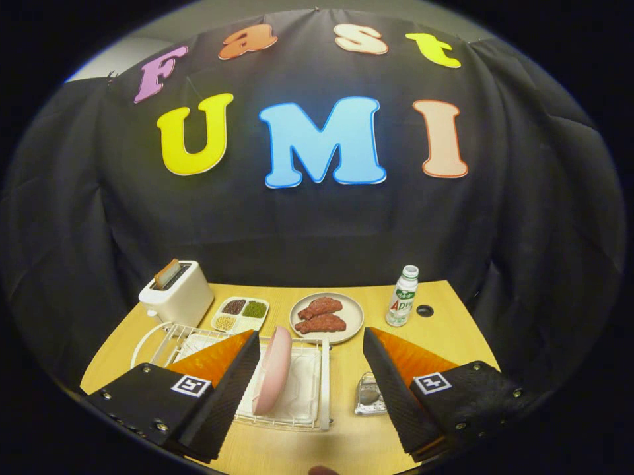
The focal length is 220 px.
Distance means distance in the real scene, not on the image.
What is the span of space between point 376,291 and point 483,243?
1.571 feet

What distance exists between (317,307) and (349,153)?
500 millimetres

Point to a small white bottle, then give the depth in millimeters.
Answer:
(403,295), 457 millimeters

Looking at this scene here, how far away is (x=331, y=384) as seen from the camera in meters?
0.352

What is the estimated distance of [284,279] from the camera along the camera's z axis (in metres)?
0.726

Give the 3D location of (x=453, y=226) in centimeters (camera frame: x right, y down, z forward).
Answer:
(45.7, -4.7, 62.4)

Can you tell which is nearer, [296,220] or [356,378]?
[356,378]

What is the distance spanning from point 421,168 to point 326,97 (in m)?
0.360

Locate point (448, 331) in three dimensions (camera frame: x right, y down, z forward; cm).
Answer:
(35.9, 28.8, 45.6)

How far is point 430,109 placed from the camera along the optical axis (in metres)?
0.472

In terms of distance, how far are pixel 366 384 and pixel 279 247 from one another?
51.2 centimetres

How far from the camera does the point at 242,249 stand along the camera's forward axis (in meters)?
0.687

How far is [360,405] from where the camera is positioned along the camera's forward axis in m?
0.273

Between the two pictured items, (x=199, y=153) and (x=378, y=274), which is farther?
(x=378, y=274)

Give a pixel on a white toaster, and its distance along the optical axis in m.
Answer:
(176, 294), 0.445 m

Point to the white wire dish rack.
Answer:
(307,389)

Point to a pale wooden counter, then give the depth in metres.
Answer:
[446, 330], 0.462 metres

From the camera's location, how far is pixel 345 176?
1.896 ft

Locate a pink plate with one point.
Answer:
(273,369)

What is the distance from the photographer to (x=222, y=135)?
536 millimetres

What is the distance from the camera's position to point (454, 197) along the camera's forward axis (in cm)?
58.2

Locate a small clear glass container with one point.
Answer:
(370, 394)

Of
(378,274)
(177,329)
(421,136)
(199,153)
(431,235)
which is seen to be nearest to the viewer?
(177,329)
